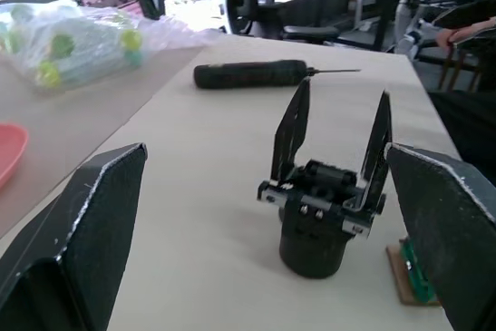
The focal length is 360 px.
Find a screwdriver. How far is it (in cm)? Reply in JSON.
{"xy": [282, 73], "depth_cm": 53.6}
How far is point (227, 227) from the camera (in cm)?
29.5
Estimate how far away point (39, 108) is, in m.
0.47
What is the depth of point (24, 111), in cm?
45.9
